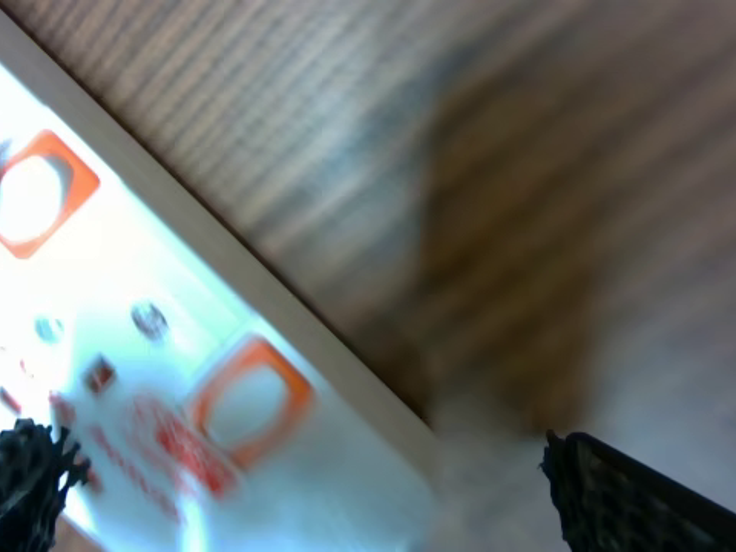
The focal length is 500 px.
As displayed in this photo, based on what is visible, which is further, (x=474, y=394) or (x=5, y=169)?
(x=474, y=394)

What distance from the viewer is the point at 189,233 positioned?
3.57 inches

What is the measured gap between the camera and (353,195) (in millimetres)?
100

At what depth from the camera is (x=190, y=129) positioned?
0.330 ft

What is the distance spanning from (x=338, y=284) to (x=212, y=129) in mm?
42

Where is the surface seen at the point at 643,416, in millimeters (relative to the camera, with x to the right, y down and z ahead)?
(55, 28, 105)

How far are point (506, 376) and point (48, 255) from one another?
9.3 cm

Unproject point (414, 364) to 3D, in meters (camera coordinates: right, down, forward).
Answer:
(0.010, 0.019, 0.108)

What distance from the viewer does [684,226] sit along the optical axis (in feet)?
0.31

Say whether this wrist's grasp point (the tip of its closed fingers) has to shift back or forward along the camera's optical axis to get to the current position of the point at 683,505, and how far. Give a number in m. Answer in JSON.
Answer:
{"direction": "back", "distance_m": 0.024}

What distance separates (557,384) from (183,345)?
75 millimetres

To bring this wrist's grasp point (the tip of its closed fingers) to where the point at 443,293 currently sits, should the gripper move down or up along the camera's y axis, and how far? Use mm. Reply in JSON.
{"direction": "up", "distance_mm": 31}

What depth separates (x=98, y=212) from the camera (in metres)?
0.09

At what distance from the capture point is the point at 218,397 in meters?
0.09

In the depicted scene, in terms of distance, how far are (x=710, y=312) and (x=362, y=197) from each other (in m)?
0.07

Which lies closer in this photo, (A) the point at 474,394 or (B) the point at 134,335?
(B) the point at 134,335

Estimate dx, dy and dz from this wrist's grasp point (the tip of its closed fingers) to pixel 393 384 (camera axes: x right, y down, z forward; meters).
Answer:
(0.015, -0.011, 0.016)

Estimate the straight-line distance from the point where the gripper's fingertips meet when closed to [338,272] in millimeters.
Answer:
37

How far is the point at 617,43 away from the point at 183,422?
102 millimetres

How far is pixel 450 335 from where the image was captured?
0.10 metres

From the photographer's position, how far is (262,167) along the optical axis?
101 millimetres

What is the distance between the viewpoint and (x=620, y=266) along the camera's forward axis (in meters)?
0.10

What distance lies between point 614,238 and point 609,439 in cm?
4.2

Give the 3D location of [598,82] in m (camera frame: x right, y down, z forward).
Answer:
(0.040, -0.034, 0.090)
